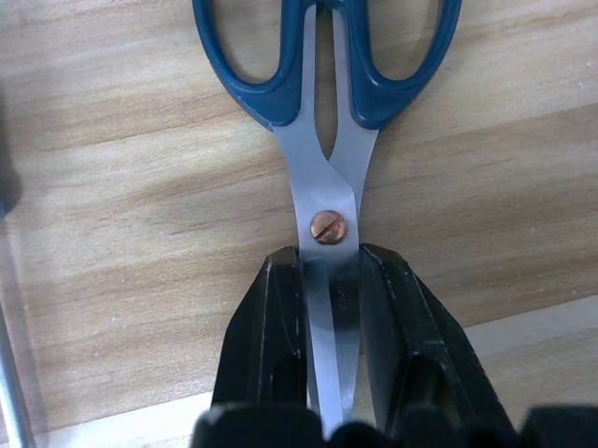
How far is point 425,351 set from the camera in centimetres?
6.5

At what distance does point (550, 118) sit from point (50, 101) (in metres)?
0.152

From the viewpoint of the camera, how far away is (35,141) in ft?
0.362

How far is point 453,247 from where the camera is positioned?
0.112 m

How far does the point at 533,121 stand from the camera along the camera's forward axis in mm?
112

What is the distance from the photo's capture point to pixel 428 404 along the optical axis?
65 millimetres

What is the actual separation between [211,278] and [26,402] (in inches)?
2.70

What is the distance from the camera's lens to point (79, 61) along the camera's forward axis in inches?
4.33

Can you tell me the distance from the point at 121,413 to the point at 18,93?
0.337 ft

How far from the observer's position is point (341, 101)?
10.2 centimetres

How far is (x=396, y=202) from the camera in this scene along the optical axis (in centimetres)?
11.2

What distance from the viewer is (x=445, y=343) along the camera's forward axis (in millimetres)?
67

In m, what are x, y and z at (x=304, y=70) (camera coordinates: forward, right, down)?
(0.098, 0.002, -0.041)

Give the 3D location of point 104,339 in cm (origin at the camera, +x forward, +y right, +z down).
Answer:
(11.2, -5.9, 3.5)

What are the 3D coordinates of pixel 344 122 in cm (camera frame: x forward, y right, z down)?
(10.0, 1.3, -2.8)

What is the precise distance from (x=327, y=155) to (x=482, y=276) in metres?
0.061

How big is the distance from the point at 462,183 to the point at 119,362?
0.118 meters

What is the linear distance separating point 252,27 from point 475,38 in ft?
0.222
